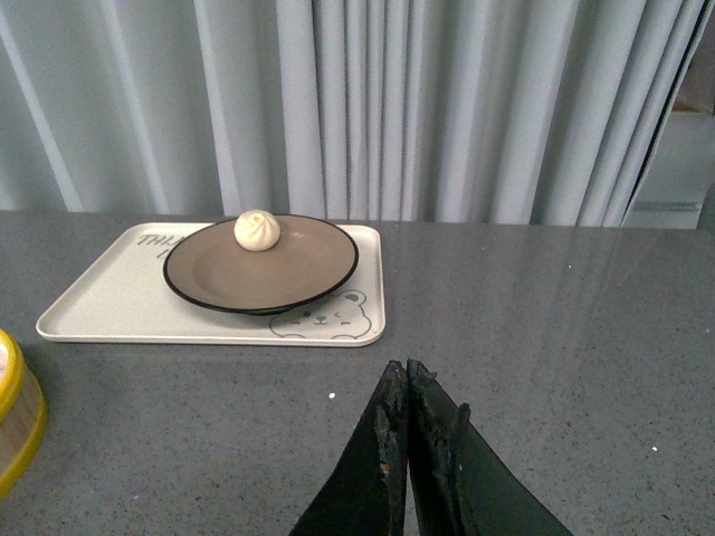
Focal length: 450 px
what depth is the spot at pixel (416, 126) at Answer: 630 millimetres, roughly.
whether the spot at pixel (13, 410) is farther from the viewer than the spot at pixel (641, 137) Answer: no
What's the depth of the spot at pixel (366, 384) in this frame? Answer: I'd say 408 millimetres.
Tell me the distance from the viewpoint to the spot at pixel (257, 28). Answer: I'd say 591 millimetres.
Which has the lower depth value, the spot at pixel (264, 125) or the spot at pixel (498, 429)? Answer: Going with the spot at pixel (498, 429).
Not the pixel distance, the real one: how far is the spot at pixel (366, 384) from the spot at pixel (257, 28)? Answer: Looks like 489 millimetres.
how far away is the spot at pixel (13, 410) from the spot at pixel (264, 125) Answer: Around 480 millimetres, point to point.
